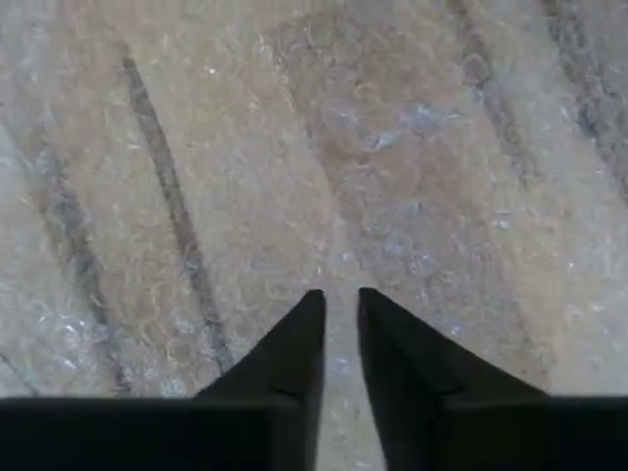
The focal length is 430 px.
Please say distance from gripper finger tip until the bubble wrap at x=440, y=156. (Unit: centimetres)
Close to 6.7 centimetres.
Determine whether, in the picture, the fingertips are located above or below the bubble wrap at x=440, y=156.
The fingertips appear below the bubble wrap at x=440, y=156 in the picture.
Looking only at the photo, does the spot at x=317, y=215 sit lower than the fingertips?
No.
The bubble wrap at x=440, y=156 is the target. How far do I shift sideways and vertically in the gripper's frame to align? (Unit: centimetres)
It's 3.4 centimetres to the right and 3.1 centimetres up.
